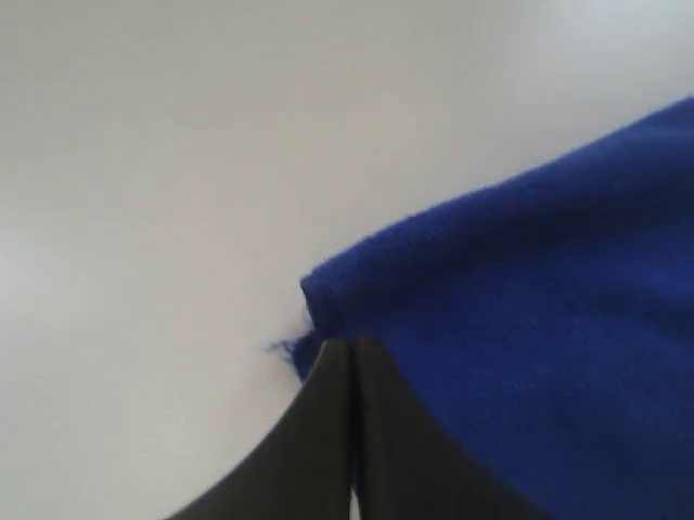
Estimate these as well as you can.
how far away is point [645, 171] from the camera in this shot
Give it in cm.

roughly 19.7 centimetres

At which pixel can you see the small blue tuft, and how far away, in cm? Answer 'None' if you can't see it.

[284, 348], 20.5 centimetres

Tell me the distance between the camera and point [633, 93]. Give it in cm.

roughly 22.4 centimetres

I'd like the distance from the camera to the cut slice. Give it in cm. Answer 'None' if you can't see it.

None

